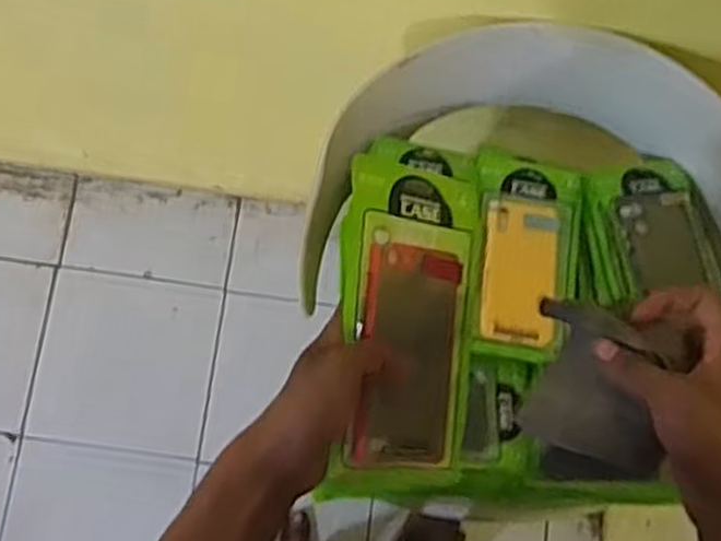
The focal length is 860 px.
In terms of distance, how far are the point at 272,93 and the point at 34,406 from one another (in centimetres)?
67.9

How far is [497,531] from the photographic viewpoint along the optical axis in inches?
57.69

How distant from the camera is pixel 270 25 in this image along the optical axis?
1.41 meters

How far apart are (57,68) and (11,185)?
0.30 metres

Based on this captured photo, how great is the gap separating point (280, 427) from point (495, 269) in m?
0.43

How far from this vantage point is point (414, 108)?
92.2 centimetres

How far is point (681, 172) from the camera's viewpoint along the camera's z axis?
3.059 feet

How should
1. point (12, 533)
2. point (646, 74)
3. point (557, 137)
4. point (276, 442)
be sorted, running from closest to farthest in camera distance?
point (276, 442), point (646, 74), point (557, 137), point (12, 533)

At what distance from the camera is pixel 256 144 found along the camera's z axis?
1528mm

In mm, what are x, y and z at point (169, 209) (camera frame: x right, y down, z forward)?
(-348, -112, 1560)

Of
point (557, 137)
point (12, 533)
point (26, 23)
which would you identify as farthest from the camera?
point (12, 533)

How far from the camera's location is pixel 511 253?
895 millimetres

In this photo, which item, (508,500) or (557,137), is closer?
(508,500)

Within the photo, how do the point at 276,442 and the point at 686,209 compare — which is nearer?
the point at 276,442

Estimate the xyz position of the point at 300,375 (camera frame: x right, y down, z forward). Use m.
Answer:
(-0.037, 0.065, 0.530)

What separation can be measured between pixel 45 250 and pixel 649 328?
4.013ft

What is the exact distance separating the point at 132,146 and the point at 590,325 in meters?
1.11

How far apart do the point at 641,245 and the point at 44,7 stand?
0.92m

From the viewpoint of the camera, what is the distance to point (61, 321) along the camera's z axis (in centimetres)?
150.7

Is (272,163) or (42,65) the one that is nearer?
(42,65)

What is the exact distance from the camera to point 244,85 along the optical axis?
4.817 feet

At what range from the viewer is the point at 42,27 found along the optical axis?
128.6 cm

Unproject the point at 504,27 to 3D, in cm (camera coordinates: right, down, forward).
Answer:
(14.7, -24.9, 88.7)
